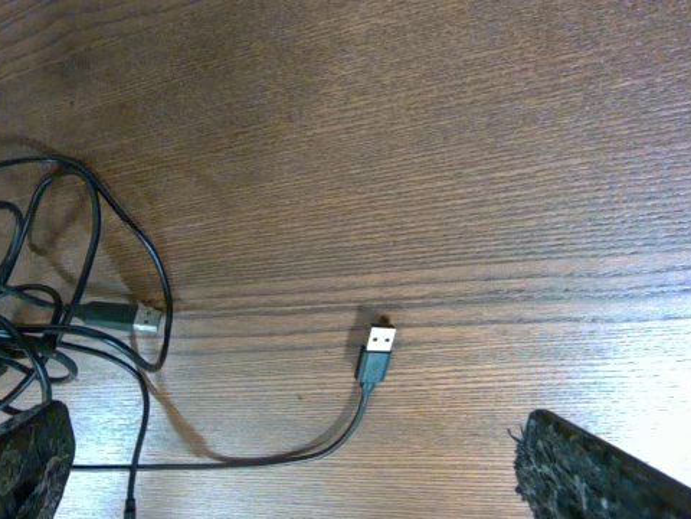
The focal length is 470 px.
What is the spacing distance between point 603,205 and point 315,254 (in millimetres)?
120

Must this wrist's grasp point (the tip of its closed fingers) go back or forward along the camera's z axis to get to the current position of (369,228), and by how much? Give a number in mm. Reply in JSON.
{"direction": "forward", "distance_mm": 119}

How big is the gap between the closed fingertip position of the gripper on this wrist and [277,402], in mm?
161

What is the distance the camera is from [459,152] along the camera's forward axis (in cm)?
19.8

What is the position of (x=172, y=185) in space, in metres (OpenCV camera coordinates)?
(-0.087, -0.037, 0.227)

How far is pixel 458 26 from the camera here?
0.186 metres

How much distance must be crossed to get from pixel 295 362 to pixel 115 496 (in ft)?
0.558

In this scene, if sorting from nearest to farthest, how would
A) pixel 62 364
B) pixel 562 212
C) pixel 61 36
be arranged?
pixel 562 212 → pixel 61 36 → pixel 62 364

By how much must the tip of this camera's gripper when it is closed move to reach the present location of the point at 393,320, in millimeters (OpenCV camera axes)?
(31, -6, 128)

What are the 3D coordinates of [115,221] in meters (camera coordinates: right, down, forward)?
(-0.122, -0.020, 0.238)

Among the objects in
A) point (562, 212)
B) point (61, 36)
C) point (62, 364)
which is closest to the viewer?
point (562, 212)

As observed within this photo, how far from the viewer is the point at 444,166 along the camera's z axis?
20.0cm

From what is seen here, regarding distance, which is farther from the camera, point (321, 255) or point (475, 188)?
point (321, 255)

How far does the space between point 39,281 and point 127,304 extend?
62 mm

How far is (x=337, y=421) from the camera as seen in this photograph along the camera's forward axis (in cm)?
24.3

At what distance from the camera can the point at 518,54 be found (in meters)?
0.184

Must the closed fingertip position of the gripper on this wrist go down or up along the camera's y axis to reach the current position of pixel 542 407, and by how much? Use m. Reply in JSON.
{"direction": "down", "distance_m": 0.032}

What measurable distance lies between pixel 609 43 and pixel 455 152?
2.53 inches

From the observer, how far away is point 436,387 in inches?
8.94

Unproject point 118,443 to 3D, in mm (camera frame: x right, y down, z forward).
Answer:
(-142, 115, 279)

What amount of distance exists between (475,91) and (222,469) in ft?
0.783

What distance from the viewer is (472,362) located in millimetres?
220

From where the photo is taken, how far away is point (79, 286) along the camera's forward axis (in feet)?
0.807

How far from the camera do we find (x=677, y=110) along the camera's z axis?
0.180 m

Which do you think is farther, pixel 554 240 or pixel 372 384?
pixel 372 384

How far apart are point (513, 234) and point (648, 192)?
0.164 feet

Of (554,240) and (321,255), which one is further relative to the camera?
(321,255)
